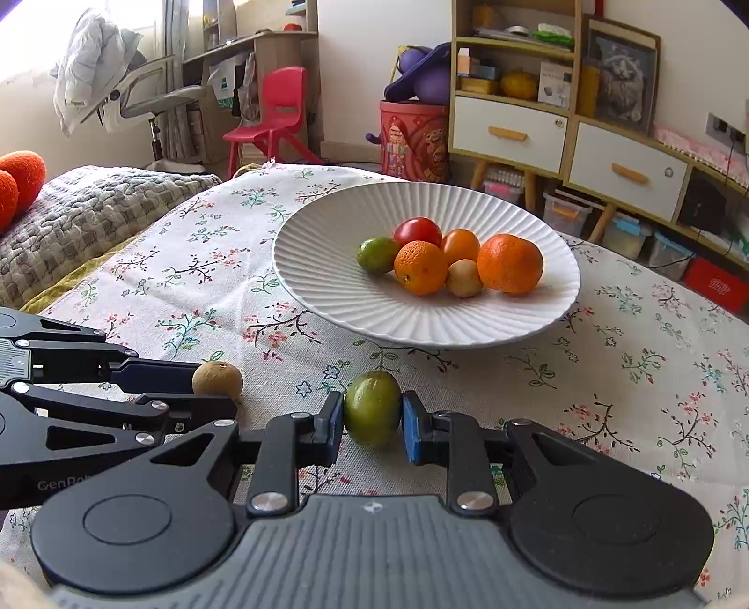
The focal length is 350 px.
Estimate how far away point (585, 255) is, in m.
0.296
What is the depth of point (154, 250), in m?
0.298
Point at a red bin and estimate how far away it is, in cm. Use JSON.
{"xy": [412, 138], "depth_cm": 106.9}
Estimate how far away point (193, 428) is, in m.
0.137
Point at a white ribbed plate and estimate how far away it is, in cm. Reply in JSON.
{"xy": [316, 246], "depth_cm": 24.3}
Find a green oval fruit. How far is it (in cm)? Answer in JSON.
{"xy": [373, 396], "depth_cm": 12.9}
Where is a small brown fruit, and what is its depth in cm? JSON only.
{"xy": [214, 377], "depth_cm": 16.1}
